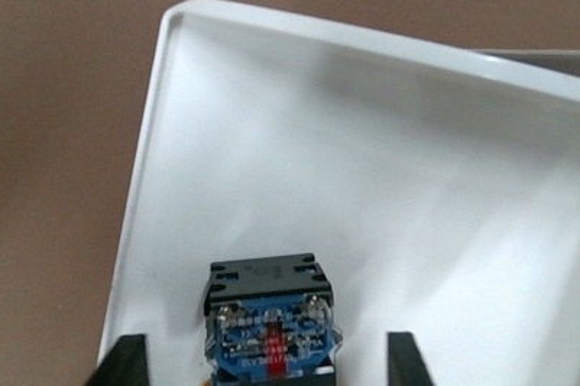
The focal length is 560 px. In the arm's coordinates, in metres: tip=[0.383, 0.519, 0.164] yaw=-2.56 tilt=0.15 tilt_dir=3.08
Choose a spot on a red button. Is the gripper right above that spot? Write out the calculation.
Red button: pixel (271, 343)
Spot straight below the gripper: (265, 354)
Offset right in the image ≈ 0.001 m
Offset up in the image ≈ 0.015 m
Image right, in the arm's axes = (cos(yaw), sin(yaw)) = (cos(-2.56), sin(-2.56)) = (-0.836, -0.549)
Image up, in the arm's axes = (-sin(yaw), cos(yaw)) = (0.549, -0.836)
Move = offset right × image right + offset up × image up = 0.001 × (-0.836, -0.549) + 0.015 × (0.549, -0.836) = (0.007, -0.013) m
Target = tip + move = (0.383, 0.519) + (0.007, -0.013) = (0.390, 0.506) m
Distance to move = √(0.007² + (-0.013)²) = 0.015 m
Lined up (within 0.02 m)? 0.015 < 0.02, so yes
